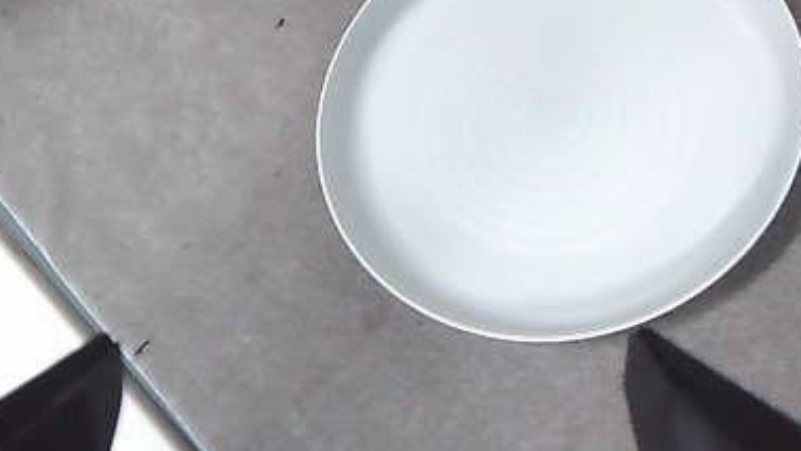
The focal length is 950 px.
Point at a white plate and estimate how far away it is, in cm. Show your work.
Position in the image: (563, 106)
Opposite edges: (340, 230), (785, 7)
Apparent size = sqrt((785 - 340)**2 + (230 - 7)**2) = 498 px
Physical size ~ 18.5 cm
Distance = focal length * physical size / apparent size = 950 * 18.5 / 498 = 35.3 cm
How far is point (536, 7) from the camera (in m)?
0.395
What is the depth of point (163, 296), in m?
0.409
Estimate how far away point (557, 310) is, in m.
0.340
